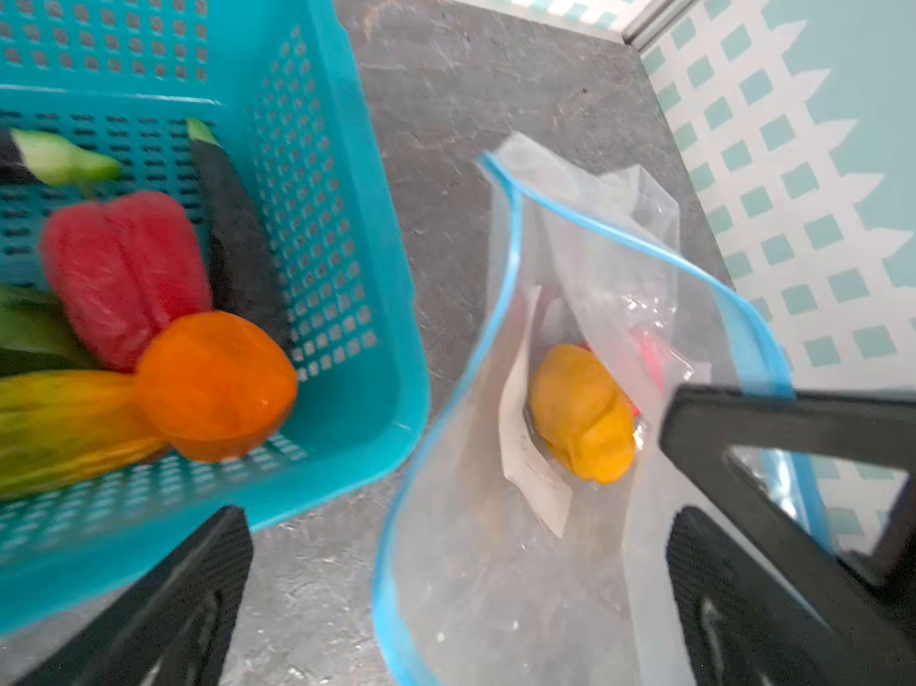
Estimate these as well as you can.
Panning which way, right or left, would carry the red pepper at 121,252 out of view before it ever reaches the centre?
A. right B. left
A. right

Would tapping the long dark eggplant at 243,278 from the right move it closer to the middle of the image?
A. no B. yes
A. no

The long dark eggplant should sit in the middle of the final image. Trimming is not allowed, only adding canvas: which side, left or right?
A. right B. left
B. left

